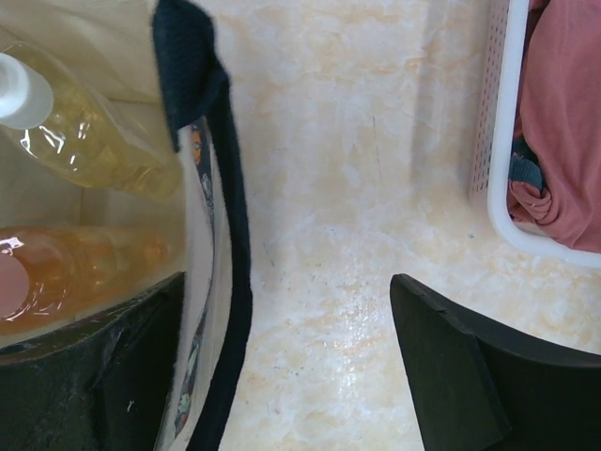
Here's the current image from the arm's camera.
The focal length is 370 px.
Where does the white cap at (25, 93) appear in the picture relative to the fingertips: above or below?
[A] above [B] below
[A]
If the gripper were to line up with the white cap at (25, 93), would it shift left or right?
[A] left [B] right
[A]
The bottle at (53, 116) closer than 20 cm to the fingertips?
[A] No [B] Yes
[B]
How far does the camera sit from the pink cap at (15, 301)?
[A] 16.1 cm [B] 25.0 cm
[A]
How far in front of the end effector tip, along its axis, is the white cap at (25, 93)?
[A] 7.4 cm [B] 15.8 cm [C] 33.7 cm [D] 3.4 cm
[A]
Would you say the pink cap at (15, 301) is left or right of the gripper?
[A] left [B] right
[A]
